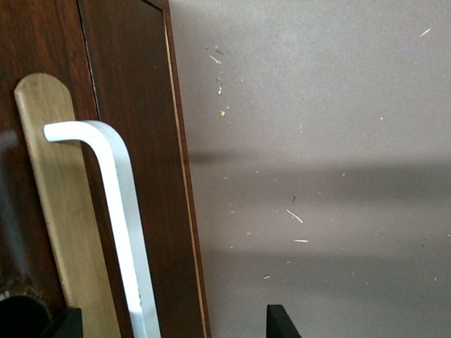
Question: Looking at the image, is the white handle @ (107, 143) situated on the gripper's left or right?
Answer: Left.

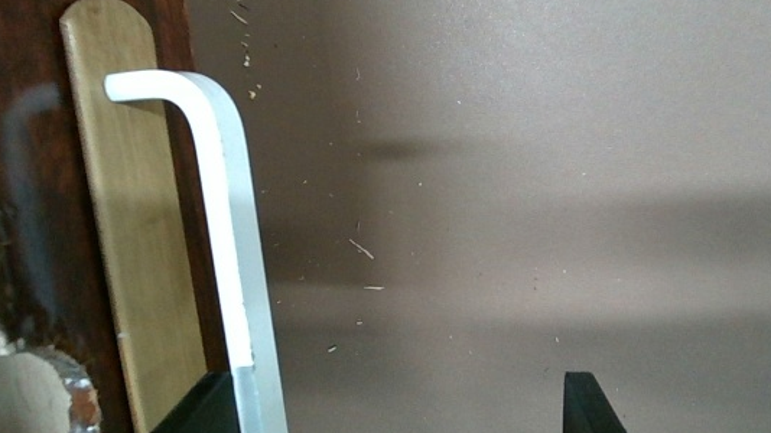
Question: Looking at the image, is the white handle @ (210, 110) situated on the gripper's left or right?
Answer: Left.

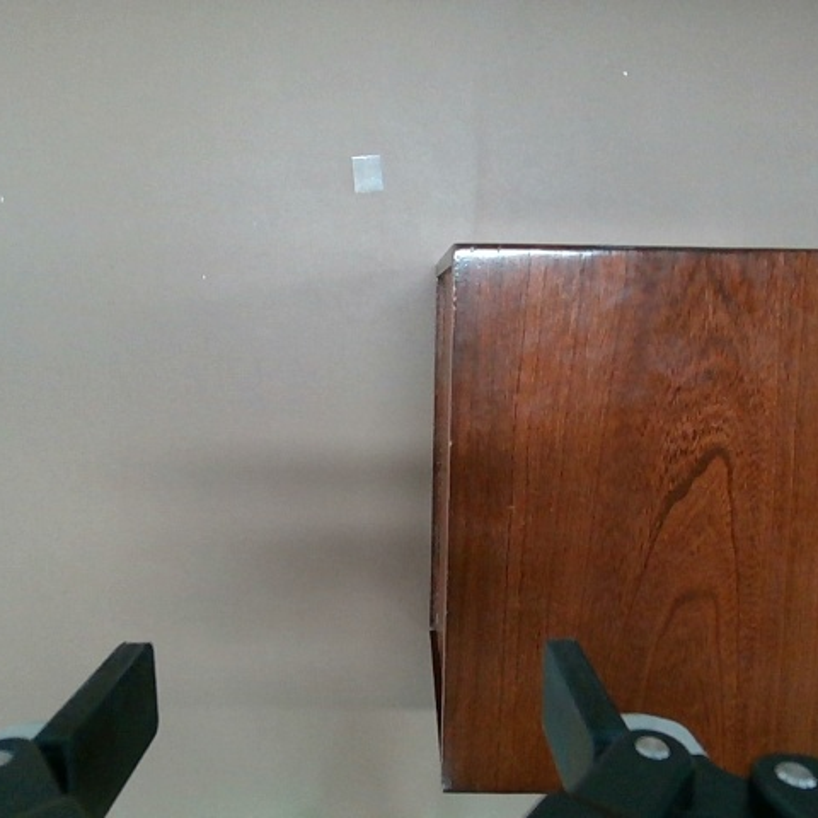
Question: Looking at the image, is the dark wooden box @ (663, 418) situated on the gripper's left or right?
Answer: Right.

